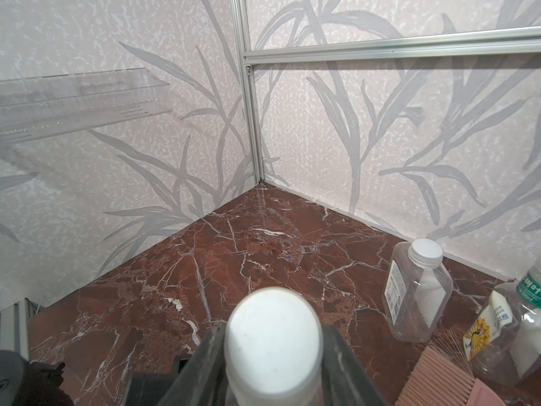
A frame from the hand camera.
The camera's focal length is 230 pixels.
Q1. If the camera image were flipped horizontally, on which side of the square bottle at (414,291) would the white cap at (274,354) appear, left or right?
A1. right

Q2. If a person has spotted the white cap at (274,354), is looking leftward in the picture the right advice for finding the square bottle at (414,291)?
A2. no

